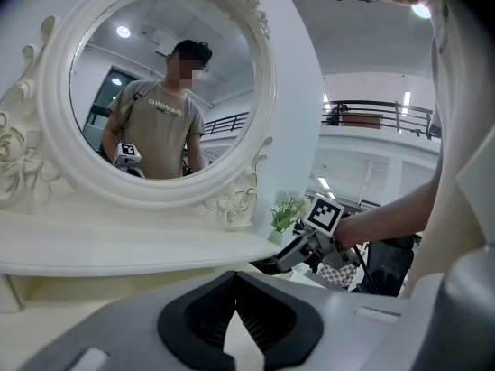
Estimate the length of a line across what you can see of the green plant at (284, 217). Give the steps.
True size ~ 14.0 cm
Edges: (280, 231), (293, 193)
Size in pixels = sqrt((293 - 280)**2 + (231 - 193)**2) = 40 px
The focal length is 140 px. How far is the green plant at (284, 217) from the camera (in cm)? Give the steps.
Distance = focal length * true size / size in pixels = 140 * 14.0 / 40 = 49.0 cm
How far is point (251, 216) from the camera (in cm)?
45.1
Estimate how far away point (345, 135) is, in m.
2.093
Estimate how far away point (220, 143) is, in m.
4.625
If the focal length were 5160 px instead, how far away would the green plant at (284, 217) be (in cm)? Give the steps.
Distance = focal length * true size / size in pixels = 5160 * 14.0 / 40 = 1806.0 cm
